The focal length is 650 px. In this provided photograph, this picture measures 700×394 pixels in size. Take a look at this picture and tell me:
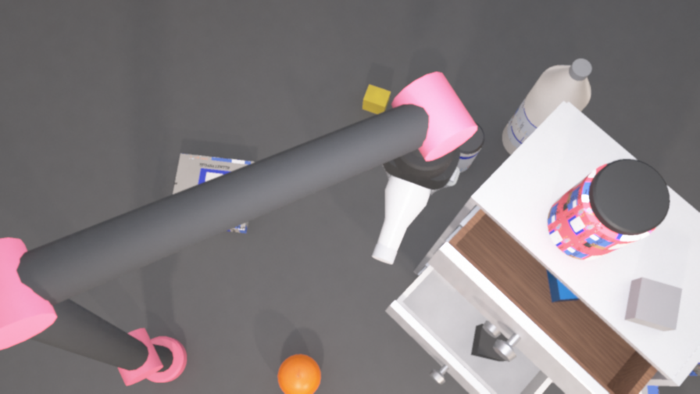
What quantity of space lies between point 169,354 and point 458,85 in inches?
29.66

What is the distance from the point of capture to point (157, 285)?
120.0 centimetres

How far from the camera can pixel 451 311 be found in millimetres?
1087

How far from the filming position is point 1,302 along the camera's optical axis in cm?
45.6

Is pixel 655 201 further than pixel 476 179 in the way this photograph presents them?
No

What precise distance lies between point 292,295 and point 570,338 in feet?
1.851

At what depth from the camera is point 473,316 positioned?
108.5cm

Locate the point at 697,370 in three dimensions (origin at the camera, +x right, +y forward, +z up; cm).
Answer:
(60.1, 112.9, -30.0)

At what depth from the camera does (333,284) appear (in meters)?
1.209

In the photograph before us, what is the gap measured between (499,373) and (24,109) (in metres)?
1.022

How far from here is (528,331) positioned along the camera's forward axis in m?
0.686

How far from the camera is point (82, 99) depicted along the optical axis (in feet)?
4.242

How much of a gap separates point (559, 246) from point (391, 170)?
21.3cm

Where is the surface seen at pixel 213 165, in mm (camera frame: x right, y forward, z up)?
(-258, 1232, 60)

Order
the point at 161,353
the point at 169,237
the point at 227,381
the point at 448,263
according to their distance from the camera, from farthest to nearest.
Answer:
1. the point at 227,381
2. the point at 161,353
3. the point at 448,263
4. the point at 169,237

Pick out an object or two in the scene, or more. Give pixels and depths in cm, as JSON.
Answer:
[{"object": "block", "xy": [653, 304], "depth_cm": 66.0}, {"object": "bottle", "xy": [548, 100], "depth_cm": 105.6}, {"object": "jar", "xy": [608, 209], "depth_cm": 57.9}]

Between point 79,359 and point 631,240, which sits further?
point 79,359

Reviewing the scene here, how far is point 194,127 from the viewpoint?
1284 millimetres
